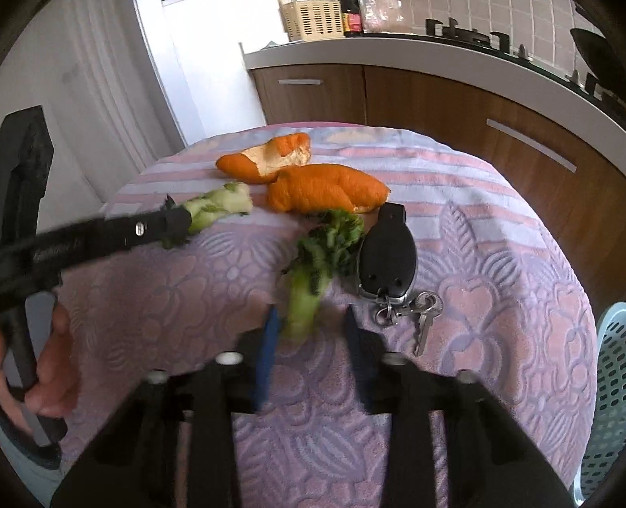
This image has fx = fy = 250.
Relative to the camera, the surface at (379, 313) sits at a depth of 0.127 m.
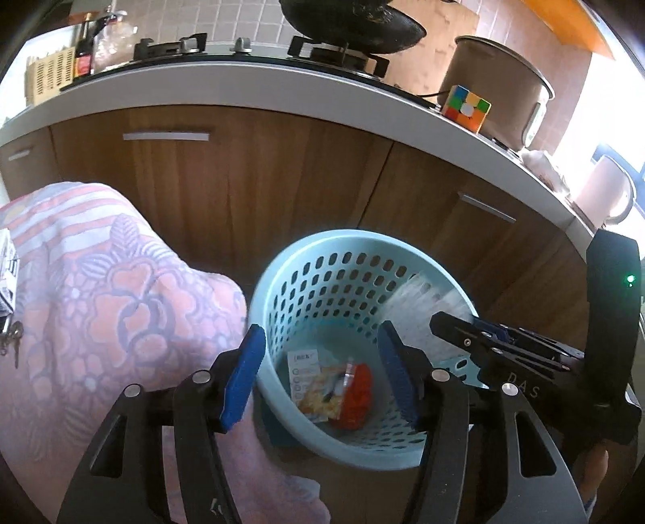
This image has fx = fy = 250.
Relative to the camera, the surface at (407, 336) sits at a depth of 0.356 m.
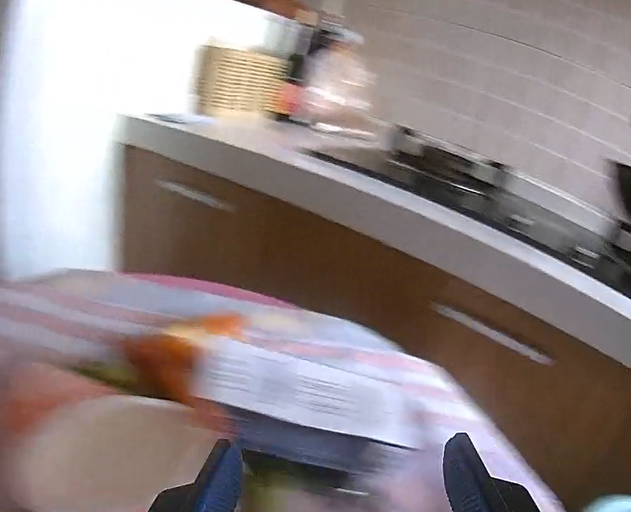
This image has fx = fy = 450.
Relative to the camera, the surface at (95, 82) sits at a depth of 0.644 m.
